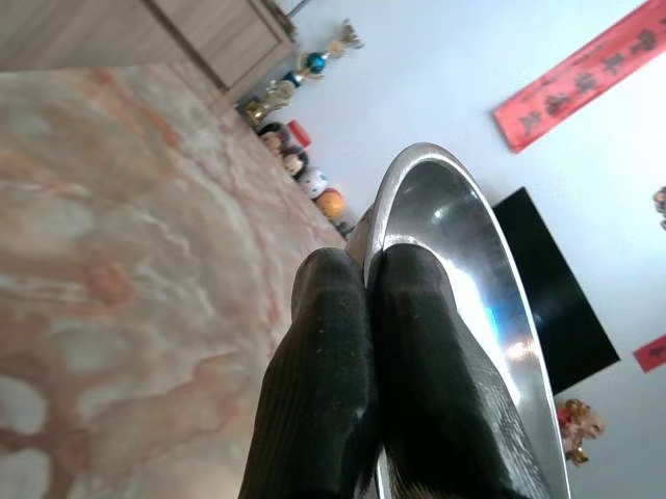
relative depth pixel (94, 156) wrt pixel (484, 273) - 139 mm
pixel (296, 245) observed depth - 661 mm
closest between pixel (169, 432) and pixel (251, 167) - pixel (169, 432)
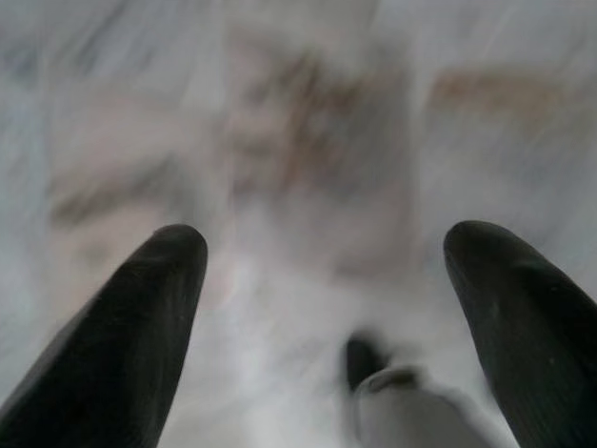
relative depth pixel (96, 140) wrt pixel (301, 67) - 100 mm
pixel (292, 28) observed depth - 689 mm
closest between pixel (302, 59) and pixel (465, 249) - pixel (465, 249)
